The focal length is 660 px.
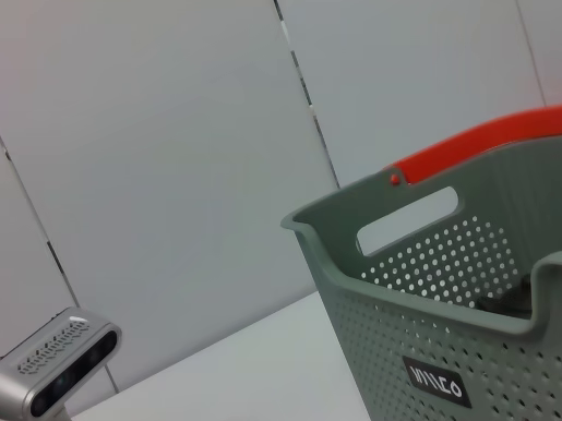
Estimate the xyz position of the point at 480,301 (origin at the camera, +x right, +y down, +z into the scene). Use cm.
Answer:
(18.1, 8.3, 60.2)

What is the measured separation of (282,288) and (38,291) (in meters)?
0.318

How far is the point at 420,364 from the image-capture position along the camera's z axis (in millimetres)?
397

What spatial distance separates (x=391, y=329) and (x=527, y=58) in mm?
323

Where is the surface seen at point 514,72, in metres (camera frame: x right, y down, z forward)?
(0.217, -0.128, 0.620)

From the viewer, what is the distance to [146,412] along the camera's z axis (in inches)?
29.60

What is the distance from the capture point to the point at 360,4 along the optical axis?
77.4 cm

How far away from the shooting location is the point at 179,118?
858 mm

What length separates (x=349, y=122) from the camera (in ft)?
2.864

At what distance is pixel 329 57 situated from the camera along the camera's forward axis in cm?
85.7

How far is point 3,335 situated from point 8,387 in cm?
46.0

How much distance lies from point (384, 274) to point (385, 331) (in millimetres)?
157

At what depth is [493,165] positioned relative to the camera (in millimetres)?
601

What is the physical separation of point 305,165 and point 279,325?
224mm

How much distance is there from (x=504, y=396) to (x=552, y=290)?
89 mm

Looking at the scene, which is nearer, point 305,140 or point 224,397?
point 224,397

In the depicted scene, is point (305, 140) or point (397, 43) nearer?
point (397, 43)

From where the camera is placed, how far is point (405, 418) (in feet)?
1.493

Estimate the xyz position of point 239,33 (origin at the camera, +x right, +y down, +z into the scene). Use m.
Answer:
(-0.055, -0.233, 0.873)

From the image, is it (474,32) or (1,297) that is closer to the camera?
(474,32)

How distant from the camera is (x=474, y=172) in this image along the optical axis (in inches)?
23.58
